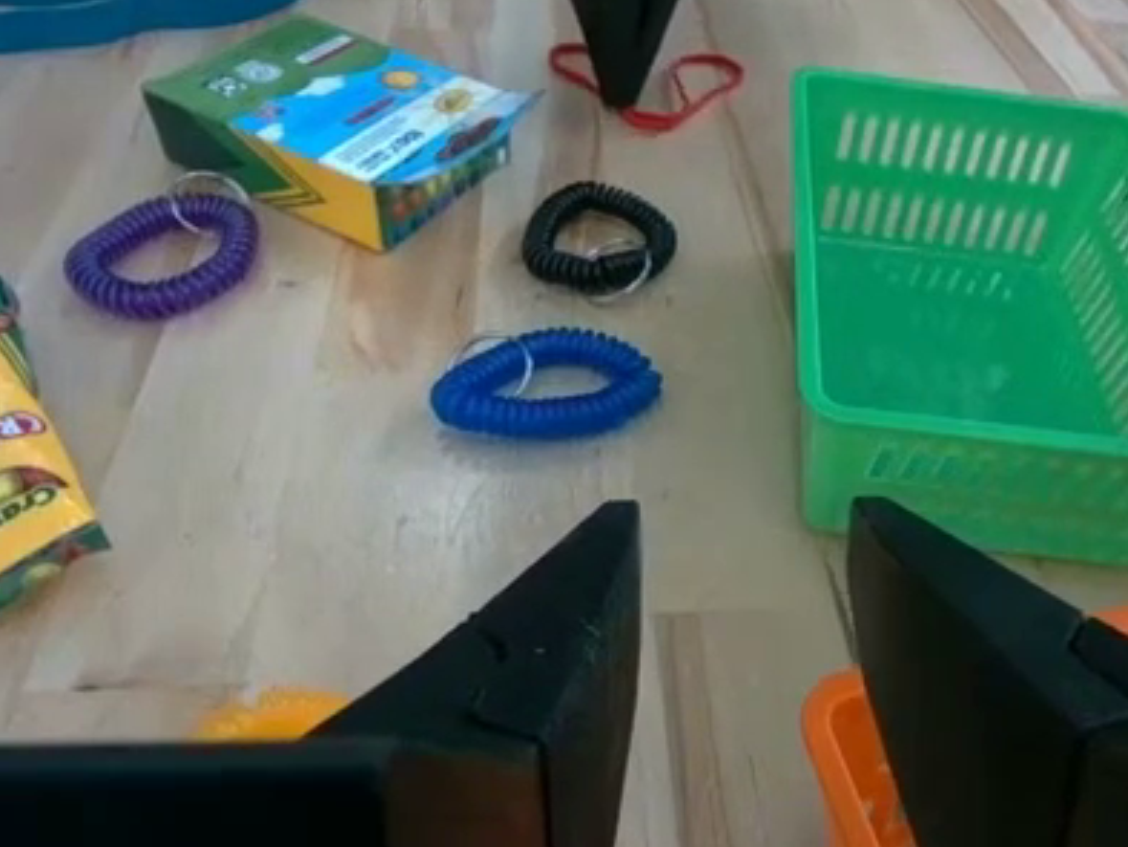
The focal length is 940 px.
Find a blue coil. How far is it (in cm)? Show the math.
Pixel: (586, 414)
Edges: (437, 383), (658, 383)
Size in pixels = 658 - 437 = 221 px
Physical size: about 5.9 cm
Distance from the camera = focal length * physical size / size in pixels = 940 * 5.9 / 221 = 25.1 cm
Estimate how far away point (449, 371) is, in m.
0.25
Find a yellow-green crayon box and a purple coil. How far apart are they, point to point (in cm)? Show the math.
Yellow-green crayon box: at (351, 130), depth: about 29.7 cm
Purple coil: at (147, 300), depth: about 26.4 cm
Gap across the image: about 7.3 cm
Depth gap = 29.7 - 26.4 = 3.3 cm
Distance = sqrt(gap across the image^2 + depth gap^2) = sqrt(7.3^2 + 3.3^2) = 8.0 cm
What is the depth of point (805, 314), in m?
0.21
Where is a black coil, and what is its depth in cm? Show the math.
Pixel: (601, 274)
Edges: (529, 218), (666, 260)
Size in pixels = sqrt((666 - 529)^2 + (260 - 218)^2) = 143 px
Physical size: about 4.7 cm
Distance from the camera = focal length * physical size / size in pixels = 940 * 4.7 / 143 = 30.9 cm
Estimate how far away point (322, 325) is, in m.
0.27
